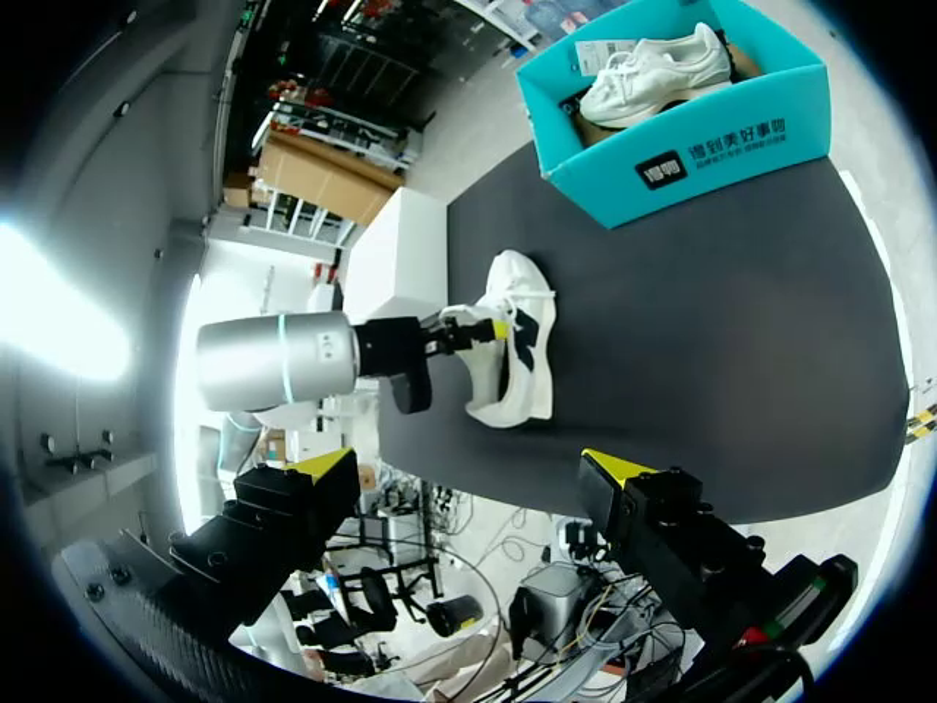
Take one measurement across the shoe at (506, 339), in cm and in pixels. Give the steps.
Actual span: about 24.2 cm
Endpoints: (489, 273), (528, 418)
Span in the image = sqrt((528 - 489)^2 + (418 - 273)^2) = 150 px
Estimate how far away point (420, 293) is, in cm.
66.4
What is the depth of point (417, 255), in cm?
67.8
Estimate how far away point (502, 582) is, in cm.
136.4
